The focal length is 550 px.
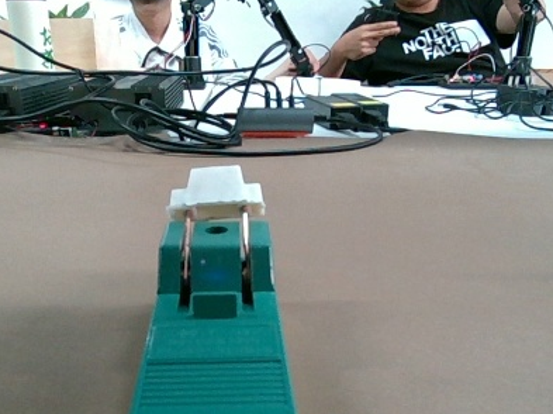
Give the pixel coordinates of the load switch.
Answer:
(215, 378)

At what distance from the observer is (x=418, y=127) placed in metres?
0.74

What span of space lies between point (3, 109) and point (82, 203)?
1.209 feet

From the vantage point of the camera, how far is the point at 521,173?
50.4 centimetres

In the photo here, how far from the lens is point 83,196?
42.3 centimetres

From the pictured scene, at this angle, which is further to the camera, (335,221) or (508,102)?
(508,102)

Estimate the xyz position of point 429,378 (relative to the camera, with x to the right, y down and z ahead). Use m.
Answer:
(0.057, 0.064, 0.201)

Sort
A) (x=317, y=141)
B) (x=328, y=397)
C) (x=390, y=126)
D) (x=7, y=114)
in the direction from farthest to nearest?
(x=390, y=126), (x=7, y=114), (x=317, y=141), (x=328, y=397)

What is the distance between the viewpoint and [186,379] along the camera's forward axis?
147mm

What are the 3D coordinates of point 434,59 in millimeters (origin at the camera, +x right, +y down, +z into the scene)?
(433, -403, 1570)

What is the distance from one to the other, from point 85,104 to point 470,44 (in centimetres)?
123.7

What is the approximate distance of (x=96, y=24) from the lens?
1112 mm

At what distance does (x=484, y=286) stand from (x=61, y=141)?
508mm

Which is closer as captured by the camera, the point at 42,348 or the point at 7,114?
the point at 42,348

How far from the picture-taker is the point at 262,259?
19.5 cm

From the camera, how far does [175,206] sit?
21.9cm

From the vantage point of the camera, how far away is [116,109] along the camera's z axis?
2.025ft

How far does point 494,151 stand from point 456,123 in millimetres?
207
